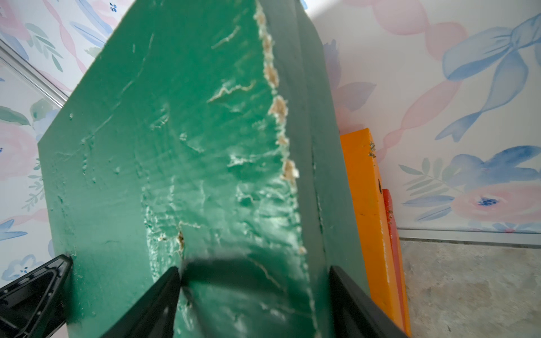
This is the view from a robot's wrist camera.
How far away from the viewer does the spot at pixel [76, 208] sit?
About 19 cm from the camera.
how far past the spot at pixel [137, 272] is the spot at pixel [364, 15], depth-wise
Approximately 12 cm.
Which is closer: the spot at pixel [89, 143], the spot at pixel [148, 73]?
The spot at pixel [148, 73] is nearer the lens.
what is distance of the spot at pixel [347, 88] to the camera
Roughly 32 cm.
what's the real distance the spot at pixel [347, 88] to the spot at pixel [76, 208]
roughly 39 cm
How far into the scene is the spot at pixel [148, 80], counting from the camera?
Close to 11 cm.
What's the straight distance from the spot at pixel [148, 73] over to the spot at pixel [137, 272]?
Approximately 12 cm.
